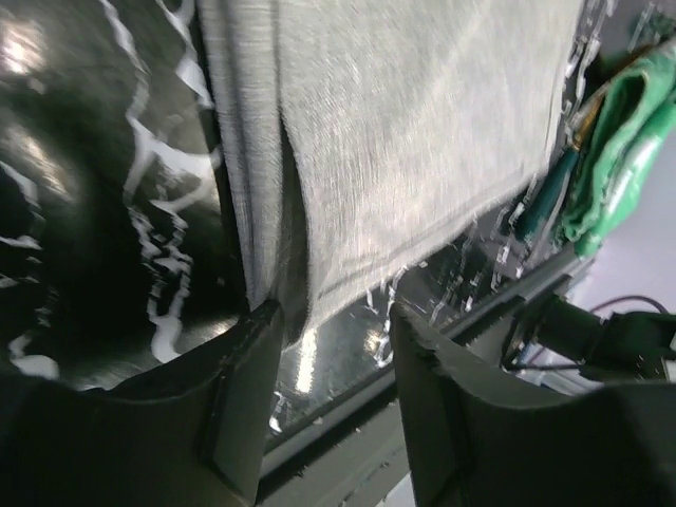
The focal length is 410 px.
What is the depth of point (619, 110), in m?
0.381
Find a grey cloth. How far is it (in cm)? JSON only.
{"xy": [416, 108], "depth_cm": 16.5}
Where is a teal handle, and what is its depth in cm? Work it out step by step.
Position in the image: (541, 208)
Edge pixels: (519, 240), (577, 152)
Size in pixels = √((577 - 519)² + (240 - 152)²) = 105 px
Actual size ≈ 8.6 cm
Distance = focal length · actual size / size in pixels = 410 · 8.6 / 105 = 33.6 cm
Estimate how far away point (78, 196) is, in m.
0.093
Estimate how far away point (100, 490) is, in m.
0.040
